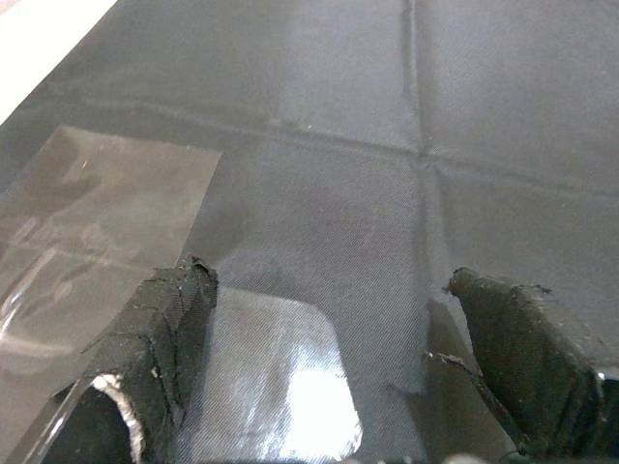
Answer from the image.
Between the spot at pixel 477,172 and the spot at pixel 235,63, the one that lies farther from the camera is the spot at pixel 235,63.
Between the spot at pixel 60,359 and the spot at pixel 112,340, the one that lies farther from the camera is the spot at pixel 60,359.
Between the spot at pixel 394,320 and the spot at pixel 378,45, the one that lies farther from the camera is the spot at pixel 378,45.
